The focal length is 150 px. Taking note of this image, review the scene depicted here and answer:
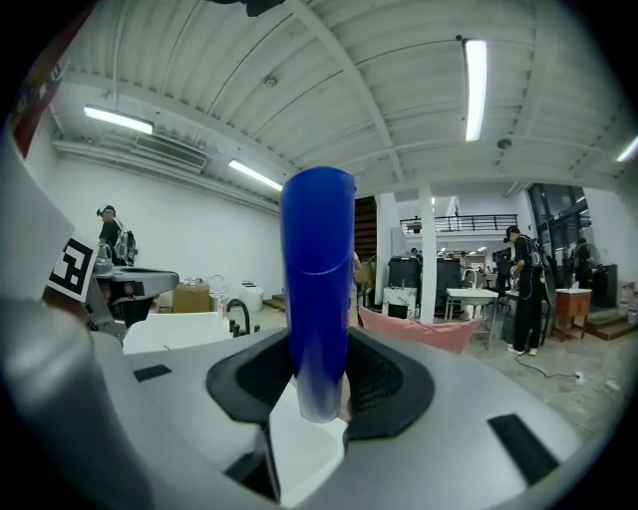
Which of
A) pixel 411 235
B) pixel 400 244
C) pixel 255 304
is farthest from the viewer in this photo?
pixel 411 235

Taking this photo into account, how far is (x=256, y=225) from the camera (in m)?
3.861

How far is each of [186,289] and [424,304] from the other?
3.852 meters

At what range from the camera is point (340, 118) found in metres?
1.565

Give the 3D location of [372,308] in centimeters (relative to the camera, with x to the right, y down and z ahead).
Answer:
(104.7, 115.3, 286.9)

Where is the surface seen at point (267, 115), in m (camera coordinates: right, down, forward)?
(-0.698, -1.800, 1.513)

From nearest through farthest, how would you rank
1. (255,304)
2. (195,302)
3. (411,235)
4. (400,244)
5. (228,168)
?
(195,302) → (228,168) → (255,304) → (400,244) → (411,235)

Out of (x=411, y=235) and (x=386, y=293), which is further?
(x=411, y=235)

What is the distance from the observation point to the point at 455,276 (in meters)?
2.107

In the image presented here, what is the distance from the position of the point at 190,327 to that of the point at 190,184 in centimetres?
294.0

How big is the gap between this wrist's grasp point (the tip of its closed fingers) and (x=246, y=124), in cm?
261.7

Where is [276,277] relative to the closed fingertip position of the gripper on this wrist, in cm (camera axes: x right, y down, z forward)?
(-133.4, 73.0, 433.6)

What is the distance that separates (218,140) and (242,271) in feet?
9.470

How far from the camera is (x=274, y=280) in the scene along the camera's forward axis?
14.340 feet

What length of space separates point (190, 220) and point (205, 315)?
2.469 metres

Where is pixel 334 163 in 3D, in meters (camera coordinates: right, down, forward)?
(0.255, -1.645, 2.579)

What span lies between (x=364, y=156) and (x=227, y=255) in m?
3.452

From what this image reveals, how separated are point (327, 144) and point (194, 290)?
3176 mm

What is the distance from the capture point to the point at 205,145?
6.197 ft

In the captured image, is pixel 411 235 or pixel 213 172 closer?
pixel 213 172

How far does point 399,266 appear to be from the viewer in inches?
107.15

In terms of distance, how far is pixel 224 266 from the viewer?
3.159 meters

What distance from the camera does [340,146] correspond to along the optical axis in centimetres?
211.7

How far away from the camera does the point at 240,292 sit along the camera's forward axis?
3.483 m

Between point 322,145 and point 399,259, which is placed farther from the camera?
point 399,259

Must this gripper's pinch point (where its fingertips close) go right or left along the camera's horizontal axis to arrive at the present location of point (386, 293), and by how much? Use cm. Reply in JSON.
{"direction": "right", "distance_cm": 100.0}

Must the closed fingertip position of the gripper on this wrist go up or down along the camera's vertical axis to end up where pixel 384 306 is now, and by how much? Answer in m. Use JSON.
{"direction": "down", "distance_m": 0.779}
